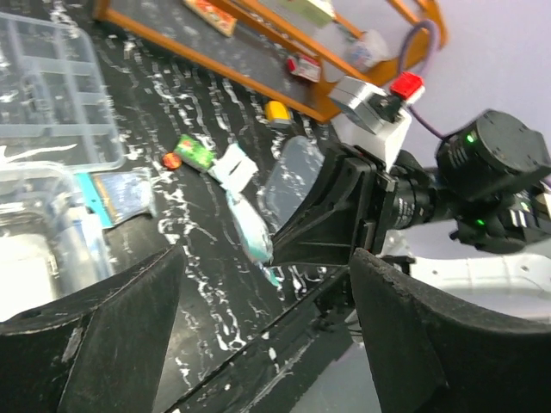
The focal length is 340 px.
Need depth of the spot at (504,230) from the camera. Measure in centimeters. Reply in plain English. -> That's 31.0 centimetres.
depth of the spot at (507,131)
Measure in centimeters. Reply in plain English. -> About 26.1 centimetres from the camera.
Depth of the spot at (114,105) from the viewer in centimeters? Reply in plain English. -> It's about 47.5 centimetres away.
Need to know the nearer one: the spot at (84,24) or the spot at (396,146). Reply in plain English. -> Pretty sure it's the spot at (396,146).
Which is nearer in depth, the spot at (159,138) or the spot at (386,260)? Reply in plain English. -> The spot at (159,138).
